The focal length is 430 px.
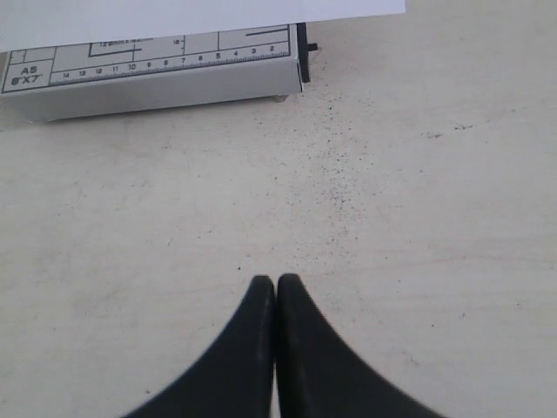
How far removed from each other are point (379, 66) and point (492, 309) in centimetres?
14.3

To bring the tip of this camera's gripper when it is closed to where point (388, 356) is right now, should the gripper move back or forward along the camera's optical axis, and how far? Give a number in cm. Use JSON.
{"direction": "forward", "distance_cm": 7.6}

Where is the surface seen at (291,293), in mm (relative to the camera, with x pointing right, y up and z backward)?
(3, -25, -103)

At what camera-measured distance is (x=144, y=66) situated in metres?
0.234

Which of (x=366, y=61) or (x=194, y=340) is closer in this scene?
(x=194, y=340)

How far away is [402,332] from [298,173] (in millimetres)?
95

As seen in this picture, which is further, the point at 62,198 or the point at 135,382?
the point at 62,198

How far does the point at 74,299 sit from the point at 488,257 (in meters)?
0.211

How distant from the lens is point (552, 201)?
209mm

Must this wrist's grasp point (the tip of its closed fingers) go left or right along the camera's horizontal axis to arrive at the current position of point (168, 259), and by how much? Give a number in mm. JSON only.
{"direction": "left", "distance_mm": 58}

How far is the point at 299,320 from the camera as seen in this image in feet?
0.296

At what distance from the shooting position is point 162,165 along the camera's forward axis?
0.823 feet

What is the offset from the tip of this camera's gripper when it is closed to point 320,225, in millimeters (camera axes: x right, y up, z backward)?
(23, 14, -103)

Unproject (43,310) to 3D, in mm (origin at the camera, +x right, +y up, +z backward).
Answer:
(-125, -64, -230)

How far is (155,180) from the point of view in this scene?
0.814 ft

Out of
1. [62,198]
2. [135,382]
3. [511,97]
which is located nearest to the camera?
[135,382]

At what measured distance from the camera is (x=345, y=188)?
228 mm

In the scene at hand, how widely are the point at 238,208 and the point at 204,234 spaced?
0.077 feet

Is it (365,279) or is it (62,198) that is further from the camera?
(62,198)

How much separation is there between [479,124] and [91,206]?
0.719ft

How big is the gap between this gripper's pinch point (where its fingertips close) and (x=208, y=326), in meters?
0.105

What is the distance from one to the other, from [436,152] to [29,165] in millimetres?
239

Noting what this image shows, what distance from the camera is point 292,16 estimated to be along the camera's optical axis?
23.0 centimetres

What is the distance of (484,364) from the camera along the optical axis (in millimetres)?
189

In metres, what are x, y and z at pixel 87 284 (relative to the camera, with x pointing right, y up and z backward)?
(-0.102, -0.050, -0.232)

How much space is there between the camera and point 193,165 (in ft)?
0.813

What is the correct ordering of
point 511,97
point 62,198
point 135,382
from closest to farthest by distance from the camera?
1. point 135,382
2. point 511,97
3. point 62,198
